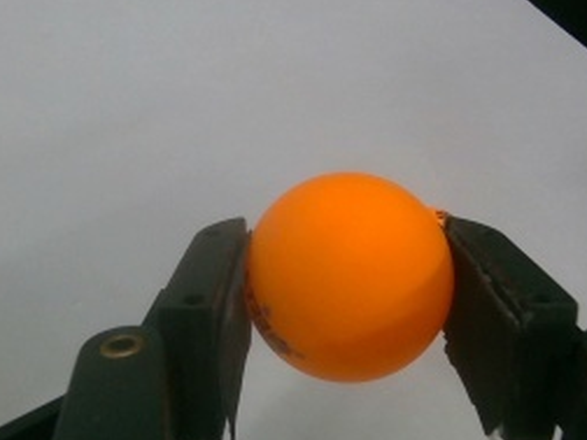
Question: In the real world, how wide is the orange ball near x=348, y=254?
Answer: 3.2 centimetres

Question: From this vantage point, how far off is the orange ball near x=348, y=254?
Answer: 7.1 centimetres

